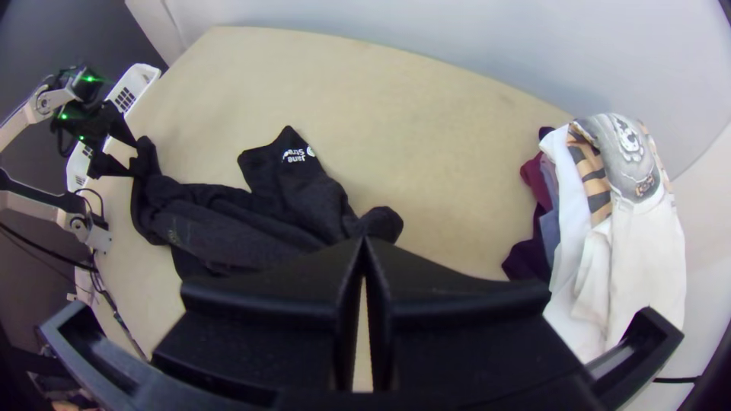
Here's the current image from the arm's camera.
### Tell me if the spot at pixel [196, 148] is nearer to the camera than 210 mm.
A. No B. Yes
A.

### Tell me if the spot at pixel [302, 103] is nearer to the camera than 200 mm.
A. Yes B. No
B.

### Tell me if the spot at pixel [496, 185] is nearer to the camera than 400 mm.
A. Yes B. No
A.

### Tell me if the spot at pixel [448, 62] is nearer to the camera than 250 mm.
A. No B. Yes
A.

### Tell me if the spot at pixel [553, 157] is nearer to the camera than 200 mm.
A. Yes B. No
B.

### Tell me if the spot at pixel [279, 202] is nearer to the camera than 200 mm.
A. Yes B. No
B.

